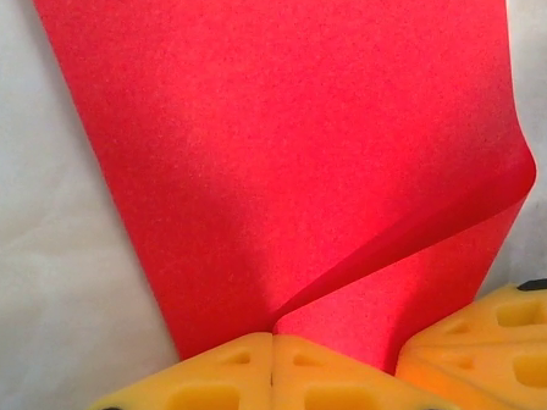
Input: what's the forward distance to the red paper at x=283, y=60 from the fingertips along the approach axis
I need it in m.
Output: 0.014
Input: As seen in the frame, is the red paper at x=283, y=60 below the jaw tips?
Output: no
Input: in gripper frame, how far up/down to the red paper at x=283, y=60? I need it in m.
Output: 0.055 up
